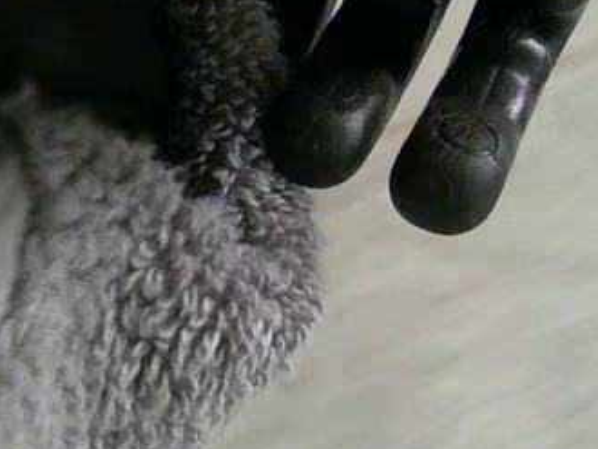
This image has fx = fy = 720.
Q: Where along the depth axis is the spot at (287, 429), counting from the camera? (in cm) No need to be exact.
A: 53
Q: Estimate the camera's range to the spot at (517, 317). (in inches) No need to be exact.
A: 23
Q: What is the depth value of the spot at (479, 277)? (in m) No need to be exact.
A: 0.60
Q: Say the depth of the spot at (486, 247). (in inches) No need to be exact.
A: 24
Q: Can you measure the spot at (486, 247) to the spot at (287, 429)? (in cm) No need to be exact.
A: 23
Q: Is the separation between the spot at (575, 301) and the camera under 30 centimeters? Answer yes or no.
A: no
